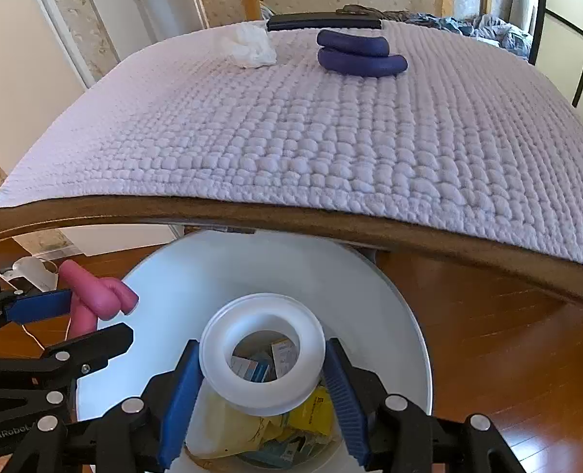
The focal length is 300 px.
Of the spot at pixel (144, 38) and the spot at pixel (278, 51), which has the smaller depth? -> spot at pixel (278, 51)
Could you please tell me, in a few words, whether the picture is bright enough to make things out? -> Yes, bright enough
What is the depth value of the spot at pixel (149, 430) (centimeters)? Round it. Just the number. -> 6
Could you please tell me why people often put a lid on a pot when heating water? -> A lid keeps the heat in, so the water boils sooner.
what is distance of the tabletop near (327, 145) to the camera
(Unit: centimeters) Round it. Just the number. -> 20
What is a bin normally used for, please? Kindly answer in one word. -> Rubbish
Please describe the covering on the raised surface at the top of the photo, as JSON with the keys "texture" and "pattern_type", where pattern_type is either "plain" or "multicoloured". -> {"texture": "bumpy", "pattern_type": "plain"}
